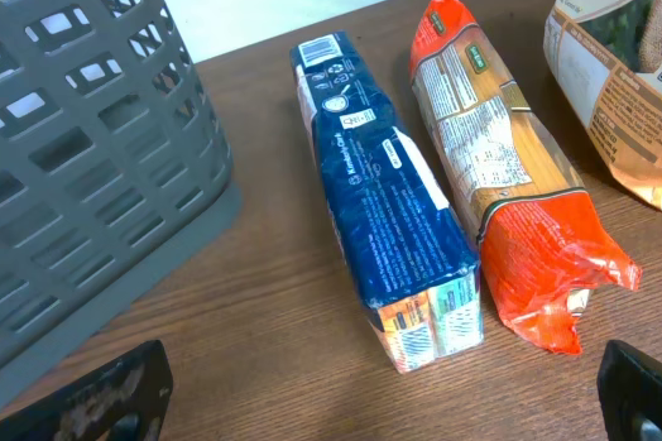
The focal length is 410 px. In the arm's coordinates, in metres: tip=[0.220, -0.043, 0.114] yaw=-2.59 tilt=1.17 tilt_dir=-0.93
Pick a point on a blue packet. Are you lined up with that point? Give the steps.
Blue packet: pixel (382, 214)
Going straight down, the gripper lands: below the picture
Offset right in the picture: about -0.016 m
Offset up in the picture: about 0.098 m
Picture right, in the arm's axes = (cos(yaw), sin(yaw)) = (cos(-2.59), sin(-2.59)) = (-0.852, -0.524)
Picture up, in the arm's axes = (-sin(yaw), cos(yaw)) = (0.524, -0.852)
Move = offset right * picture right + offset up * picture up = -0.016 * (-0.852, -0.524) + 0.098 * (0.524, -0.852) = (0.065, -0.075) m
New position = tip + move = (0.220, -0.043) + (0.065, -0.075) = (0.285, -0.118) m
Length of the move = sqrt(0.065^2 + (-0.075)^2) = 0.099 m
Lined up (within 0.02 m)? 0.099 >= 0.02, so no
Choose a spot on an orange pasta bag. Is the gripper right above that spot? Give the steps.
Orange pasta bag: pixel (507, 190)
Going straight down, the gripper lands: below the picture
Offset right in the picture: about 0.050 m
Offset up in the picture: about 0.123 m
Picture right, in the arm's axes = (cos(yaw), sin(yaw)) = (cos(-2.59), sin(-2.59)) = (-0.852, -0.524)
Picture up, in the arm's axes = (-sin(yaw), cos(yaw)) = (0.524, -0.852)
Move = offset right * picture right + offset up * picture up = 0.050 * (-0.852, -0.524) + 0.123 * (0.524, -0.852) = (0.022, -0.131) m
New position = tip + move = (0.220, -0.043) + (0.022, -0.131) = (0.242, -0.174) m
Length of the move = sqrt(0.022^2 + (-0.131)^2) = 0.133 m
Lined up (within 0.02 m)? 0.133 >= 0.02, so no
